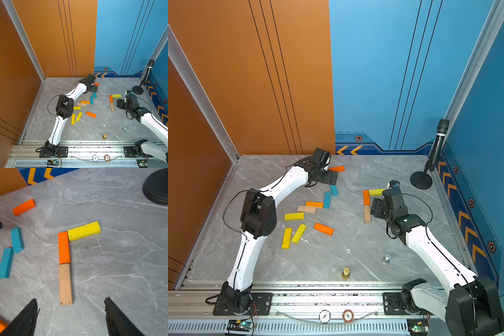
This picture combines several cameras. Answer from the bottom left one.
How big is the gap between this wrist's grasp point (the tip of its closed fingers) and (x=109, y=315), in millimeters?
35

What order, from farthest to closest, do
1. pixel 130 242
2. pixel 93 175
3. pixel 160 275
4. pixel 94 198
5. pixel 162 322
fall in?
pixel 93 175
pixel 94 198
pixel 130 242
pixel 160 275
pixel 162 322

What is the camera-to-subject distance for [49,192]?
0.36m

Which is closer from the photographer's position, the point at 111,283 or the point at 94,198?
the point at 111,283

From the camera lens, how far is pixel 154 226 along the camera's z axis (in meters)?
0.26

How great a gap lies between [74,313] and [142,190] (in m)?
0.37

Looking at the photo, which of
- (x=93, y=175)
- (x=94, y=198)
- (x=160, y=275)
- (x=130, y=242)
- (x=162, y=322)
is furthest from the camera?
(x=93, y=175)

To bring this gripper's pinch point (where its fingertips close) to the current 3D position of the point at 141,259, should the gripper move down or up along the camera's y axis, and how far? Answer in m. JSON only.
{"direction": "up", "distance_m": 0.034}

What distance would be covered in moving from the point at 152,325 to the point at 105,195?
0.33 meters

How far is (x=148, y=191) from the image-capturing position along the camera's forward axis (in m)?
0.28

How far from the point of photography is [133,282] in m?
0.23

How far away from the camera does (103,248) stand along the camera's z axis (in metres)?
0.26

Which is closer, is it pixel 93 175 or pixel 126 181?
pixel 126 181

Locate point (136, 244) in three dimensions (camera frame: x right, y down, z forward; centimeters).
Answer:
(12.7, -1.9, 25.5)

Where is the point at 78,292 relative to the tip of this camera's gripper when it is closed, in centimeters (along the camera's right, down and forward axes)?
(-0.1, 4.2, 13.7)

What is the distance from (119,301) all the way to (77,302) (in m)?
0.09

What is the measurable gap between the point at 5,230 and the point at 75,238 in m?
0.29

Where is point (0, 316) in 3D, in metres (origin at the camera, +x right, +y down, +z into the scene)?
(-0.229, 0.165, 0.231)

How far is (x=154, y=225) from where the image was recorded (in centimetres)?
26.5

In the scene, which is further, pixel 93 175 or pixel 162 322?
pixel 93 175

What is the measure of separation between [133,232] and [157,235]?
5.1 cm

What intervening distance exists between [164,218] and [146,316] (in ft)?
0.73

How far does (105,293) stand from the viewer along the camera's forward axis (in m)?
0.23

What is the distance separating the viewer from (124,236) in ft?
0.87

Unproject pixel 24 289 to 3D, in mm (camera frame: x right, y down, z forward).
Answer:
(-169, 100, 248)

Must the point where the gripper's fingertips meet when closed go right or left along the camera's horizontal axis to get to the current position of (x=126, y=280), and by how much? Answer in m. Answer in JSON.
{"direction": "right", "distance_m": 0.107}

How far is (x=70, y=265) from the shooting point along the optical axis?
0.25m
